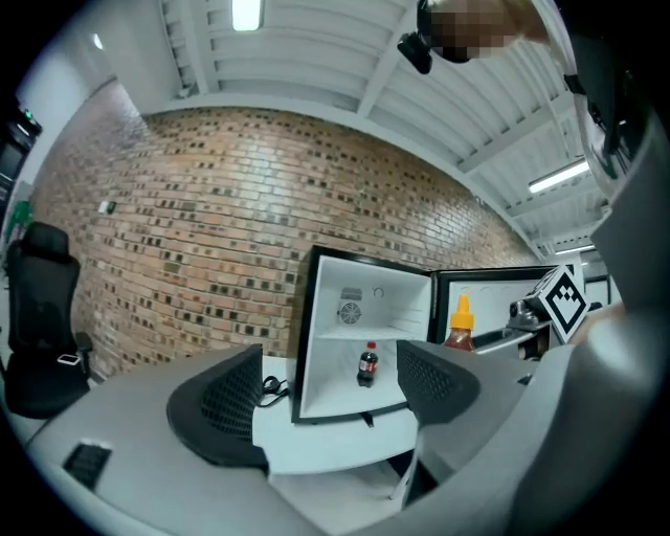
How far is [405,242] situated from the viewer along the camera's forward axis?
104.7 cm

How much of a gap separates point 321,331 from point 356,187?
938 millimetres

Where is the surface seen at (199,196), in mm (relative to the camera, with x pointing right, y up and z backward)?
(-789, 406, -732)

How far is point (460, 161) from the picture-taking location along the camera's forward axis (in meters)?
1.53

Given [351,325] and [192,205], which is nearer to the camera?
[351,325]

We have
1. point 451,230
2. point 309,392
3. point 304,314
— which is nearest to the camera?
point 304,314

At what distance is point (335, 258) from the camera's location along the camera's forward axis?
0.38 metres

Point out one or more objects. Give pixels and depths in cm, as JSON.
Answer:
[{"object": "fridge", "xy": [387, 294], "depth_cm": 64.5}, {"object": "cola bottle", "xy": [366, 366], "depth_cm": 46.3}]

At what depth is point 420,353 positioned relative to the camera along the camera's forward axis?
6.4 centimetres

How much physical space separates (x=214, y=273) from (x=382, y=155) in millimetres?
1486

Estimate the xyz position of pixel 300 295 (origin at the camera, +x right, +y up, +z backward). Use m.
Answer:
(-0.083, -0.086, -0.415)

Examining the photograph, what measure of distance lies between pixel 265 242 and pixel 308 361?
664 mm

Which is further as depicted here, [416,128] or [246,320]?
[416,128]

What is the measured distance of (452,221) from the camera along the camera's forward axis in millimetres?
1260

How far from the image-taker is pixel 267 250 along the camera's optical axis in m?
0.81

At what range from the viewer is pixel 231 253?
755 millimetres

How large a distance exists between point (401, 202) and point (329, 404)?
126.2 cm

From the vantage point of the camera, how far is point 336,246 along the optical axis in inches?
35.70
